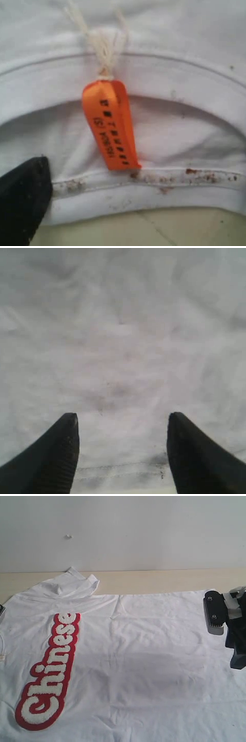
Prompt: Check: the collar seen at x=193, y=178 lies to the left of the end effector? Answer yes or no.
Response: No.

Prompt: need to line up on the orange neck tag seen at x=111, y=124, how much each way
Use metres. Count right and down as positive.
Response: (-0.017, -0.030)

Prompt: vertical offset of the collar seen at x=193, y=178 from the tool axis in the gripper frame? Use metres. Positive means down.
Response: 0.012

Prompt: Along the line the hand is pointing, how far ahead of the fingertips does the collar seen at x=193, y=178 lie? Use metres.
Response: 0.015

